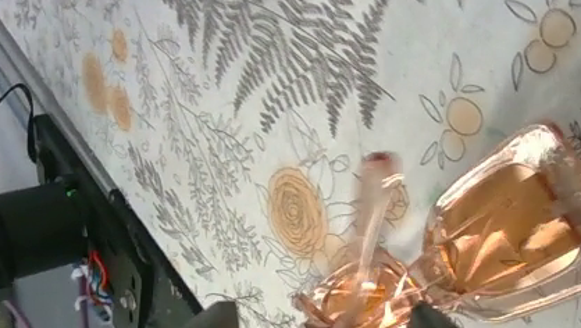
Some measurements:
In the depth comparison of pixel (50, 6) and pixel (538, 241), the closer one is pixel (538, 241).
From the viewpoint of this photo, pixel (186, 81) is 31.0 centimetres away.
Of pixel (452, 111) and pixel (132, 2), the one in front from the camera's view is pixel (452, 111).
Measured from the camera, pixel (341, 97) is 22.0 centimetres away.
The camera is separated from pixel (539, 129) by 15.2 centimetres.
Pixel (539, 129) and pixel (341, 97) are 8.3 centimetres apart.
